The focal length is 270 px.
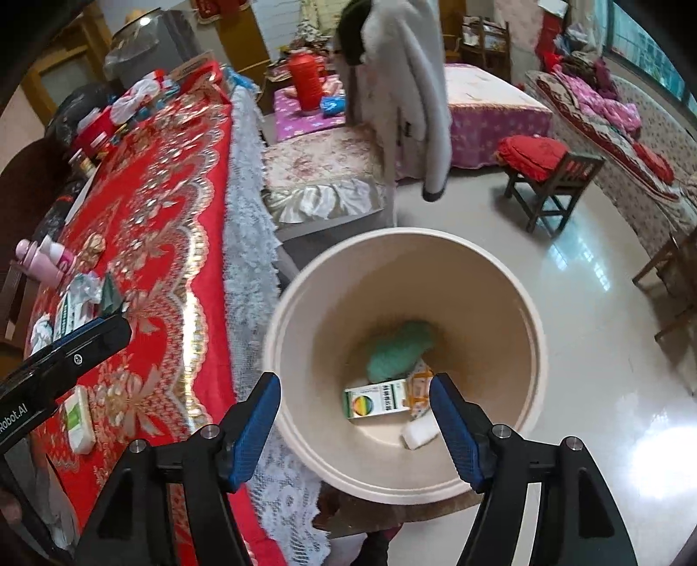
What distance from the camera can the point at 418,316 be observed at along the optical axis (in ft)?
1.349

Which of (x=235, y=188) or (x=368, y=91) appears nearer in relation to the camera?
(x=235, y=188)

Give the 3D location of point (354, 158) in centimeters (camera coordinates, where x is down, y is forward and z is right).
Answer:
(-45.8, 71.9, 1.3)

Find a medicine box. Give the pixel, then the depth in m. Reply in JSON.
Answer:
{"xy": [377, 403], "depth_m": 0.414}

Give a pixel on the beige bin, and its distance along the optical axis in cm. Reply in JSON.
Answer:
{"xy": [534, 348], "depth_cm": 21.1}

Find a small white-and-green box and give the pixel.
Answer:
(79, 420)

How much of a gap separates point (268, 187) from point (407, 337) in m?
0.596

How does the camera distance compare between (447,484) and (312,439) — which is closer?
(447,484)

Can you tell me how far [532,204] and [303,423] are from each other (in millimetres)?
1430

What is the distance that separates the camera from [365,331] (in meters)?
0.429

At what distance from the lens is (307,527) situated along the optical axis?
23.7 cm

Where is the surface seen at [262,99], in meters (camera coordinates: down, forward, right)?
(-1.983, 1.848, -0.819)

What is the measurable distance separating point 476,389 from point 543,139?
126.0cm

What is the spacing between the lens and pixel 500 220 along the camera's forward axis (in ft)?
3.671

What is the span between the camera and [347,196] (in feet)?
2.281

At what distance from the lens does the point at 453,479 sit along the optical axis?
18.1 centimetres

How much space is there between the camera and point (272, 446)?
0.250m

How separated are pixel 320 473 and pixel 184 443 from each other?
0.509 feet

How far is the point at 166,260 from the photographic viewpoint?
0.262m

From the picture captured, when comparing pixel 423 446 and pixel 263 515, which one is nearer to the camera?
pixel 263 515
